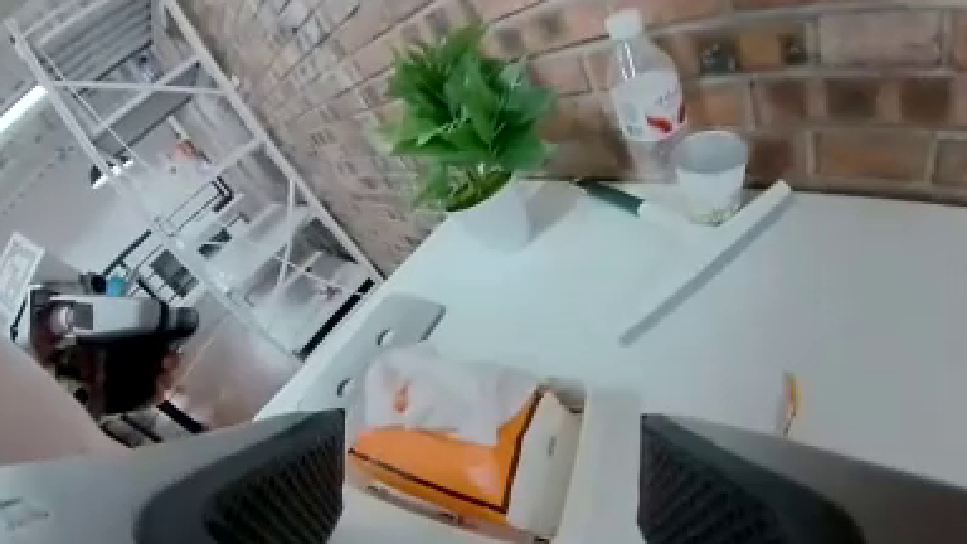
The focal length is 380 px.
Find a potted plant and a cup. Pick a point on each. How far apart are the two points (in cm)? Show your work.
Potted plant: at (464, 124), depth ≈ 36.6 cm
Cup: at (711, 175), depth ≈ 30.8 cm
Difference in the image plane ≈ 22.8 cm
Depth difference = 36.6 − 30.8 = 5.8 cm
Distance = √(difference in the image plane² + depth difference²) = √(22.8² + 5.8²) = 23.5 cm
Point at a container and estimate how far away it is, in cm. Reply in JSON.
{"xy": [560, 467], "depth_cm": 24.9}
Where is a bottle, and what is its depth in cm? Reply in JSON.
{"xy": [645, 112], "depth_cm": 33.6}
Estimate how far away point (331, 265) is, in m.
2.105
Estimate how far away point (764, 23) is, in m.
0.267
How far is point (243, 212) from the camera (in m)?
2.289
